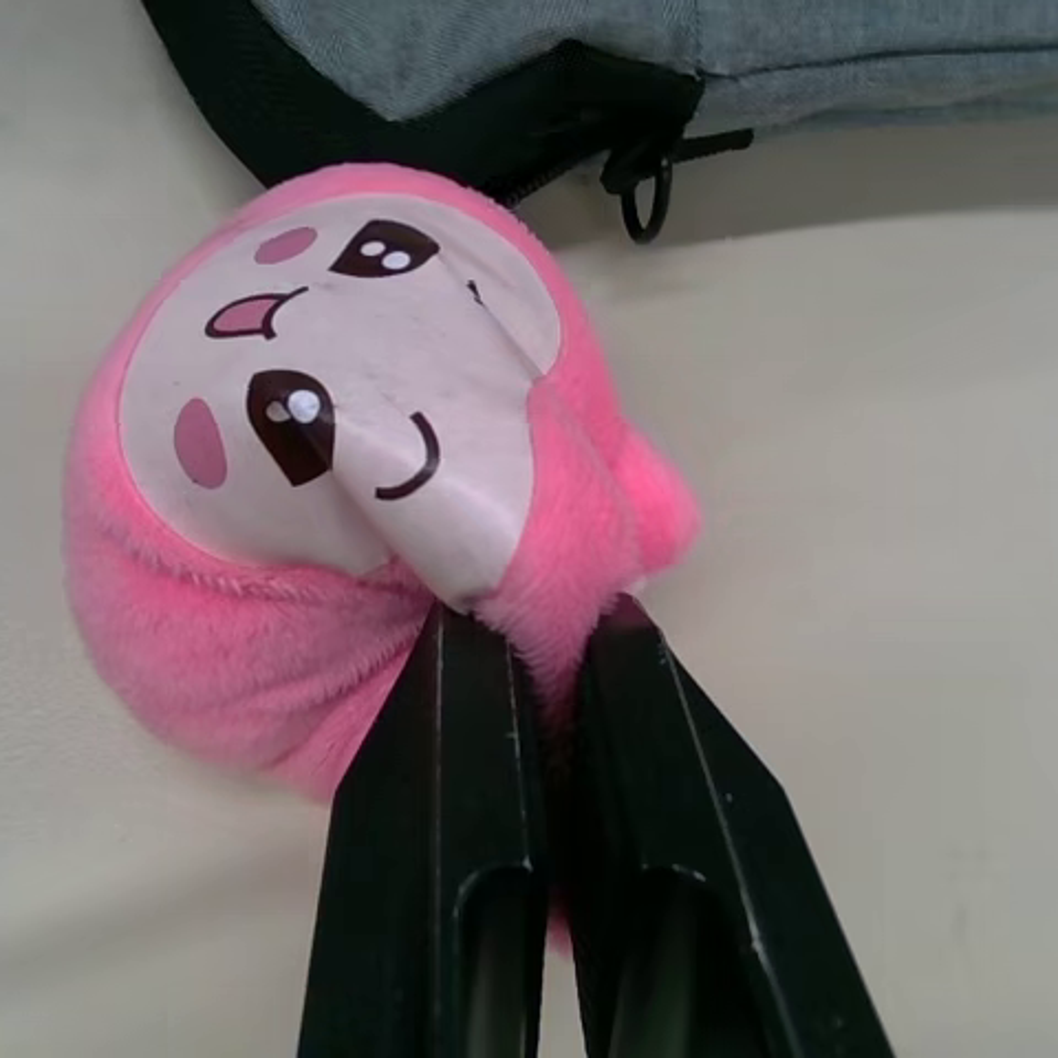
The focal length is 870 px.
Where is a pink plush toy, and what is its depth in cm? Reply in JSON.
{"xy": [353, 419], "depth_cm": 7.9}
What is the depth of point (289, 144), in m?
0.14
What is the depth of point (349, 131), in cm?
13.5
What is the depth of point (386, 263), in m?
0.10
